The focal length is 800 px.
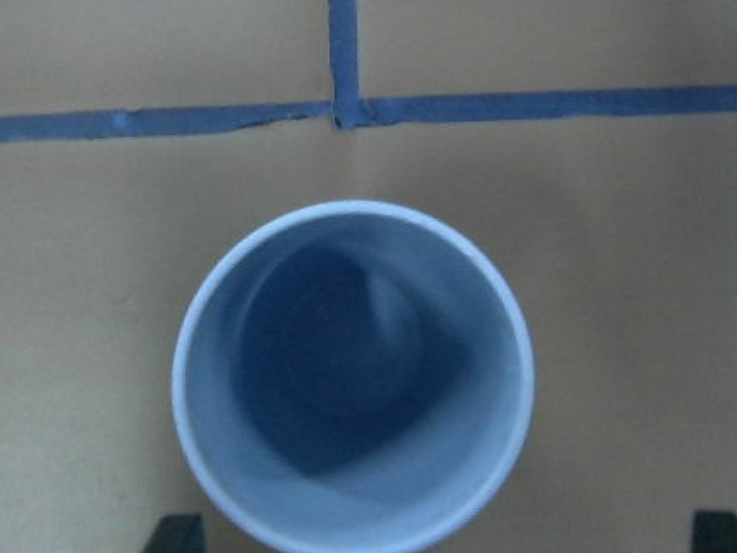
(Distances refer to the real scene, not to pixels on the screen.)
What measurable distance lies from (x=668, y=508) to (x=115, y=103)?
9.48 inches

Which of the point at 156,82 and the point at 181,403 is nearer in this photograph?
the point at 181,403

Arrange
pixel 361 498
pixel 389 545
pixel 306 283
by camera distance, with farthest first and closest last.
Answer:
pixel 306 283
pixel 361 498
pixel 389 545

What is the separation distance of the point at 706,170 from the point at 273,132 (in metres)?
0.155

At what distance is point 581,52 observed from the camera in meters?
0.282

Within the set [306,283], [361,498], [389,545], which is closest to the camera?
[389,545]

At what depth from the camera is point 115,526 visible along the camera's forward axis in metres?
0.283

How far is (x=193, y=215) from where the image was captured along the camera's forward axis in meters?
0.282

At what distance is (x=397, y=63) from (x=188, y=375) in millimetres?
149

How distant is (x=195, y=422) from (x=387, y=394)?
4.17 inches

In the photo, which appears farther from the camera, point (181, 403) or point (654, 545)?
point (654, 545)

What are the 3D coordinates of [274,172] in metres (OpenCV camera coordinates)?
(-0.033, -0.037, 0.282)

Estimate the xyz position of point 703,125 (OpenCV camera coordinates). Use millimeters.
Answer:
(120, -54, 282)

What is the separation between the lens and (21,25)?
280 mm

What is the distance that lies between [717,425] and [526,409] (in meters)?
0.138

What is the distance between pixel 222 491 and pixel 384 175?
139 mm

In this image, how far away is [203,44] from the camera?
0.921ft

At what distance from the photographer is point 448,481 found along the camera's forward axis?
0.199 metres

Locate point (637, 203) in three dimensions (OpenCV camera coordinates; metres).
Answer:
(0.096, -0.026, 0.282)

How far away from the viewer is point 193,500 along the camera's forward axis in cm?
28.3

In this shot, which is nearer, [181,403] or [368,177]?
[181,403]

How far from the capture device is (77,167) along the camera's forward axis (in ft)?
0.922

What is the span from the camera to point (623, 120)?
282 millimetres
